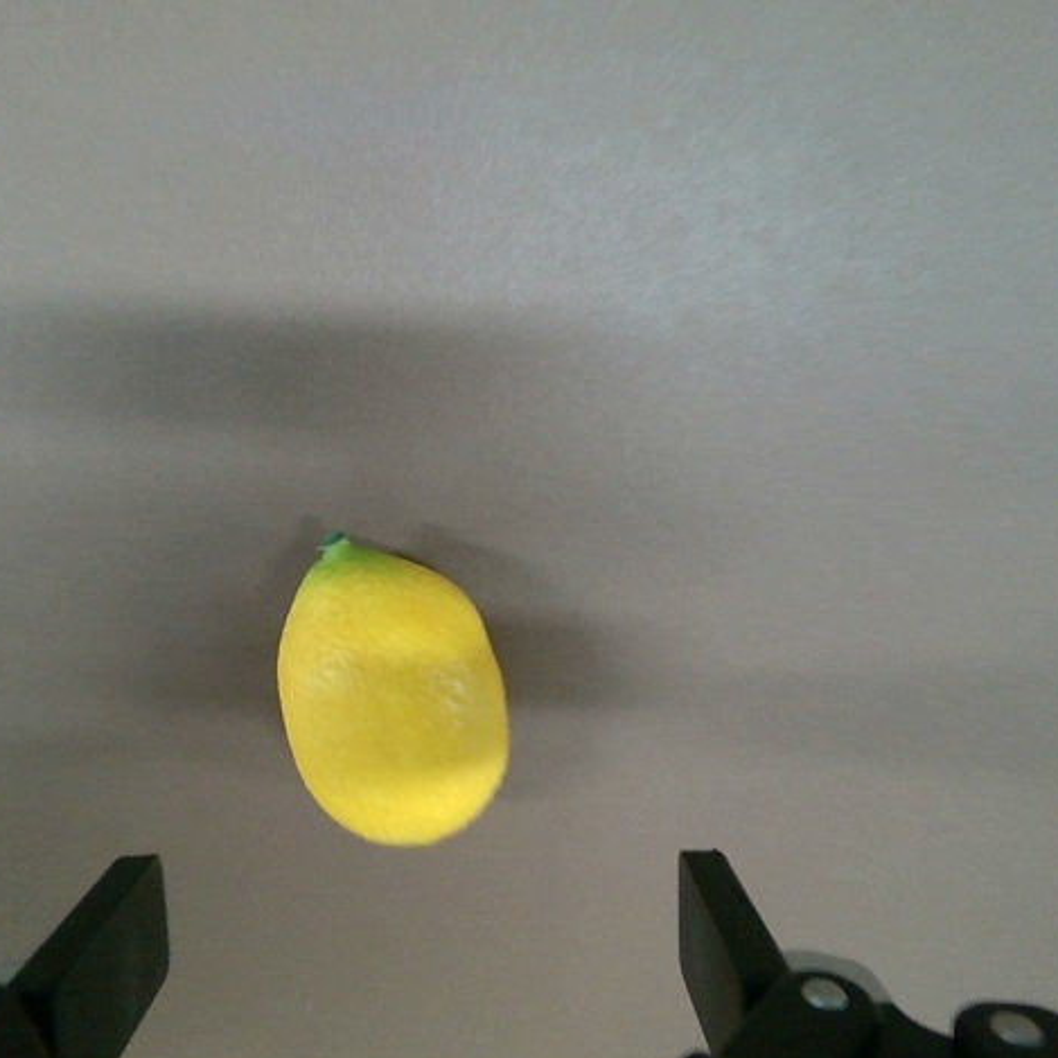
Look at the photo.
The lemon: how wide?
~5.9 cm
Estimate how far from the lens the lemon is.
~22.2 cm
